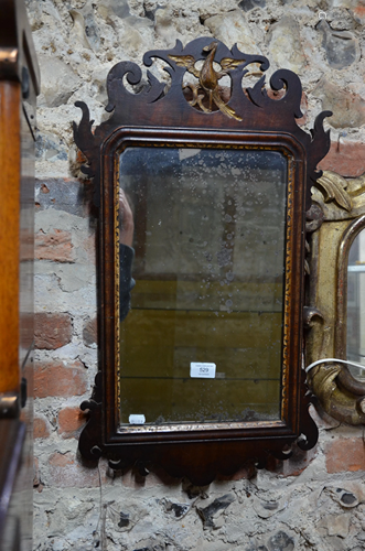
Measured in 3D, the distance from the red brick @ (71, 473) to the spot at (353, 153) is 0.77 metres.
The estimated distance from the mirror glass @ (201, 283) to the gilt bird ornament @ (208, 79) is 0.35 metres.
In camera coordinates, the red brick @ (71, 473) has a depth of 1.26 metres.
The distance between the lens and the gilt bird ornament is 1.24 metres.
The z-distance from the camera to the mahogany fret mirror is 1.24 metres.
The range from the camera to the flint stone in wall @ (287, 45) is 1.33 metres.
The direct distance between the flint stone in wall @ (287, 45) and the mahogany fret mirror @ (201, 262) works out to 0.44 metres.
